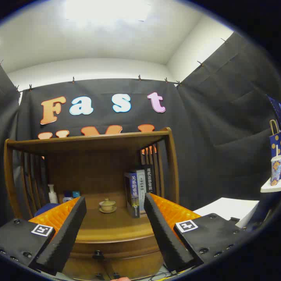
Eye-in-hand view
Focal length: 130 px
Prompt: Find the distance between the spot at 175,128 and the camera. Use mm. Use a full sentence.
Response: The spot at 175,128 has a depth from the camera of 1242 millimeters.

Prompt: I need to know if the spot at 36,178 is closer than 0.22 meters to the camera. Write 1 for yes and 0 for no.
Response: 0

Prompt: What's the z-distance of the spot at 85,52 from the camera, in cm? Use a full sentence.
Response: The distance from the camera to the spot at 85,52 is 140.7 centimeters.

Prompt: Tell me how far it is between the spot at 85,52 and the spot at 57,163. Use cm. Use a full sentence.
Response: The Euclidean distance from the spot at 85,52 to the spot at 57,163 measures 195.8 centimeters.

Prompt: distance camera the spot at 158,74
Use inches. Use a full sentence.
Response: The distance from the camera to the spot at 158,74 is 67.4 inches.

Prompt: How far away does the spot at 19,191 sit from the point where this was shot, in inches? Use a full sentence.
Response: The z-distance from the camera to the spot at 19,191 is 24.4 inches.

